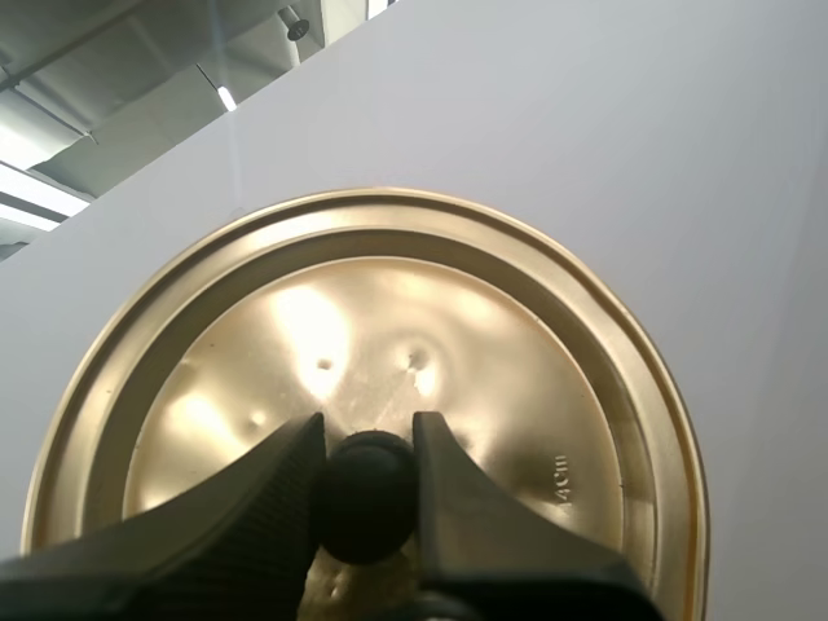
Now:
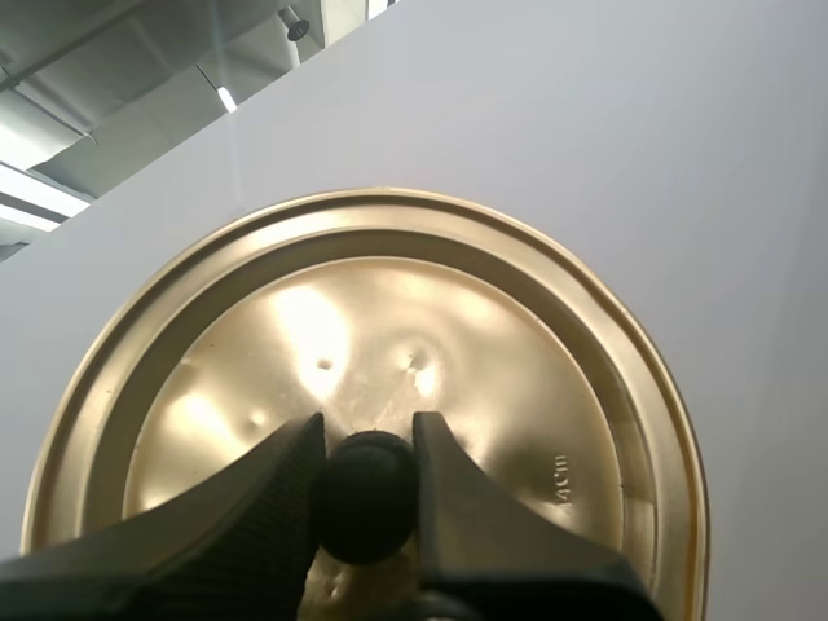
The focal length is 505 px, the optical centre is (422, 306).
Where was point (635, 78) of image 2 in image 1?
[636, 76]
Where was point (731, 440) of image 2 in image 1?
[733, 440]
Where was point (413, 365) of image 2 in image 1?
[413, 365]
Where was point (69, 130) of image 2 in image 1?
[69, 129]
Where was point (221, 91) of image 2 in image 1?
[221, 90]
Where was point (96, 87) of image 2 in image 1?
[96, 87]
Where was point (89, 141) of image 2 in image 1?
[90, 141]
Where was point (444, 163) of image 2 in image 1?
[444, 162]
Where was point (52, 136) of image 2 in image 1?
[52, 136]
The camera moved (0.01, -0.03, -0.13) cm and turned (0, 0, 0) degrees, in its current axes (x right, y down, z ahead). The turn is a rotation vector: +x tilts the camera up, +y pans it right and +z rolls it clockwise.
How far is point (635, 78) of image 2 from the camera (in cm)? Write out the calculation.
In image 1: (636, 76)
Lens distortion: small
Without the rotation = (636, 76) rotated by (0, 0, 0) degrees = (636, 76)
Shift in y = 76 - 78 = -2 px, too small to triangulate
Depth ≈ 43.4 cm
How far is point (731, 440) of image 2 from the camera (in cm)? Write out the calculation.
In image 1: (733, 440)
Lens distortion: small
Without the rotation = (733, 440) rotated by (0, 0, 0) degrees = (733, 440)
Shift in x = 733 - 731 = 2 px, too small to triangulate
Depth ≈ 43.5 cm
